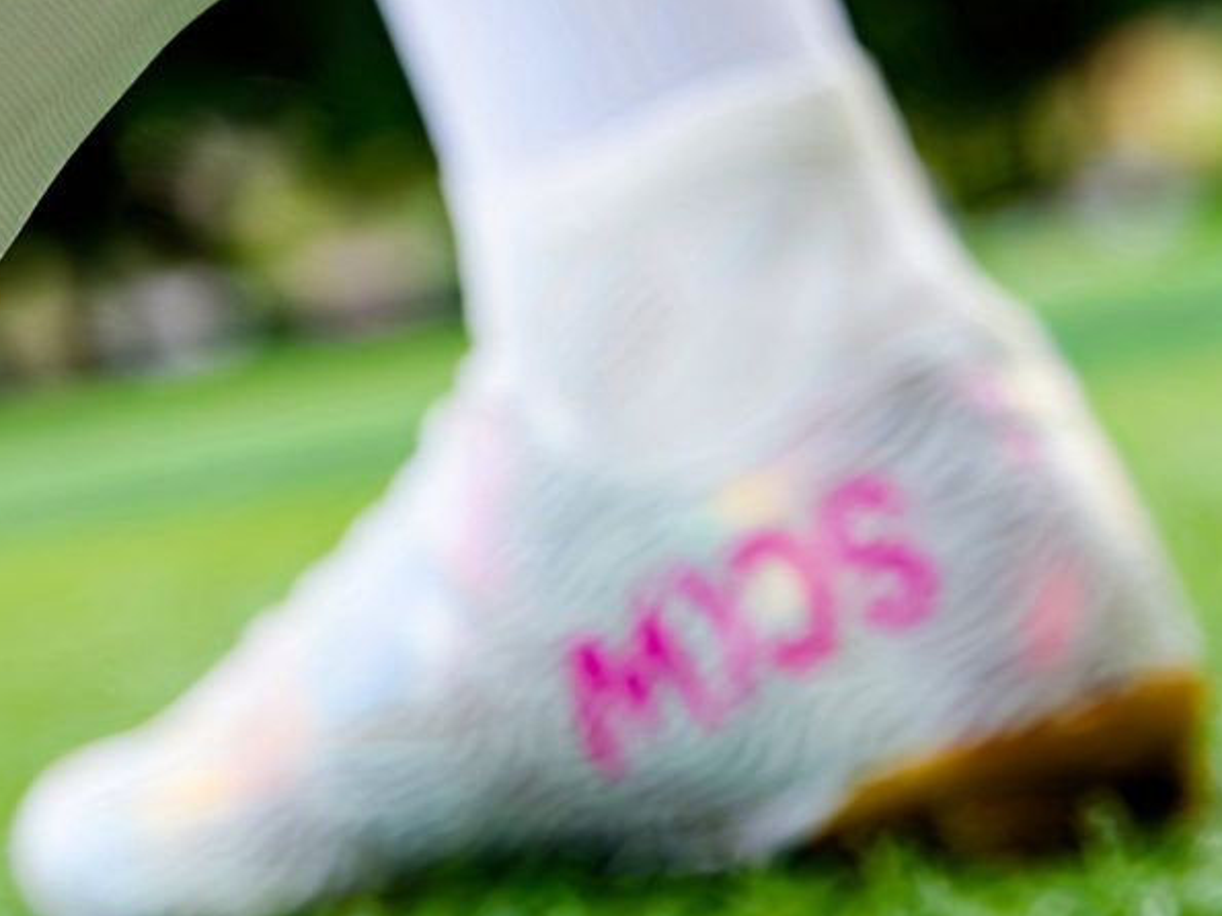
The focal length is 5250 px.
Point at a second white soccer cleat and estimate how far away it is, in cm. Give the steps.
Position in the image: (684, 567)
Endpoints: (13, 863), (1068, 391)
Span in pixels = √((1068 - 13)² + (863 - 391)²) = 1156 px
Real span ≈ 20.7 cm
Distance from the camera = focal length × real span / span in pixels = 5250 × 20.7 / 1156 = 94.0 cm
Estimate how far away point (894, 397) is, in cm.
92.4
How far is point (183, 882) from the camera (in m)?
1.02
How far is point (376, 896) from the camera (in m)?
1.01
